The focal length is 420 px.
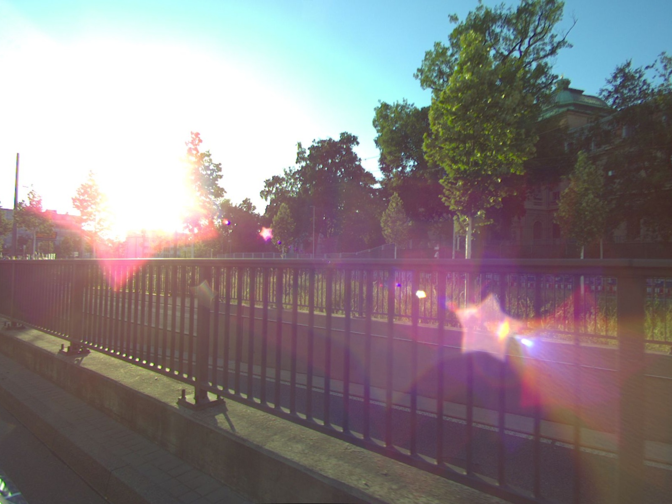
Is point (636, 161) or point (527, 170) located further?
point (636, 161)

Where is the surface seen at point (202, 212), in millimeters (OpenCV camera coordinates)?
(-5185, -1473, 15978)

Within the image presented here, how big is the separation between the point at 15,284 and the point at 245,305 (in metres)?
5.59

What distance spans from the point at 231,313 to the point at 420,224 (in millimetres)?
44996

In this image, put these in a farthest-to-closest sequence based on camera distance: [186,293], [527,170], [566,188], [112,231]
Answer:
[112,231], [566,188], [186,293], [527,170]

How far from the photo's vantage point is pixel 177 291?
12.8m

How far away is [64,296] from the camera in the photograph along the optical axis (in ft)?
15.0

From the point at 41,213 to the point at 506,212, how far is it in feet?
145

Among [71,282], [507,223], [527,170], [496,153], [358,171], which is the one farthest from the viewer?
[358,171]

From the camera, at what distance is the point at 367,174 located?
7093 centimetres

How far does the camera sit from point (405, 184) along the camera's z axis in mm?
39631

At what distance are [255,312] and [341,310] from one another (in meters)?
2.55

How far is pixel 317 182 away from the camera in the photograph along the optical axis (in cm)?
6056

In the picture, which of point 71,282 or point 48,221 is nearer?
point 71,282

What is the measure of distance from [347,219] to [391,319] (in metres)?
50.7

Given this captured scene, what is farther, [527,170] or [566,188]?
[566,188]

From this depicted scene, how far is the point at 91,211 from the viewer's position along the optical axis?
20.9 metres

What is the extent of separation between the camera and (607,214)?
19559 millimetres

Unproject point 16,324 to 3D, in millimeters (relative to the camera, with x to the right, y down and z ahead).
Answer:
(-5144, 1124, 6442)

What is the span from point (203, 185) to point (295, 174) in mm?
56582

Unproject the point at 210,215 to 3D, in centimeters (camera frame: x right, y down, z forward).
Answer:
(-498, -140, 1632)

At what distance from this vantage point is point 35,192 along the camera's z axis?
2770cm

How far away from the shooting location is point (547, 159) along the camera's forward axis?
35780mm
